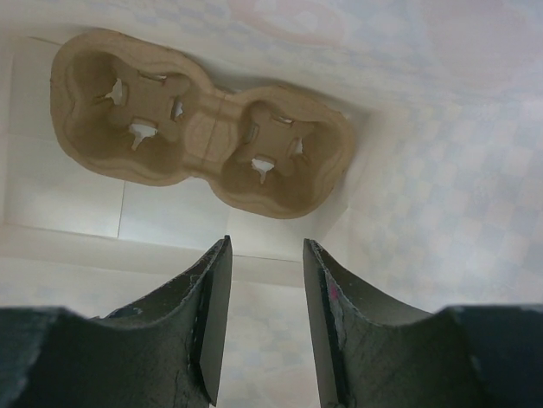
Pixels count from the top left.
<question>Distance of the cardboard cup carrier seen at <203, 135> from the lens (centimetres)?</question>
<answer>Approx. 24.4 cm.</answer>
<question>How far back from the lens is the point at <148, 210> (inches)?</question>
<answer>Approx. 11.9 in.</answer>
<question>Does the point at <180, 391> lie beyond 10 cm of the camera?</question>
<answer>Nope.</answer>
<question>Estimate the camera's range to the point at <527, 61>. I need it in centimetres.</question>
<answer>Approx. 11.2 cm.</answer>
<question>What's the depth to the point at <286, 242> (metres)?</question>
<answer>Approx. 0.335 m.</answer>
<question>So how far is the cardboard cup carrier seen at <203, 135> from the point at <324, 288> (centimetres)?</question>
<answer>Approx. 17.6 cm.</answer>
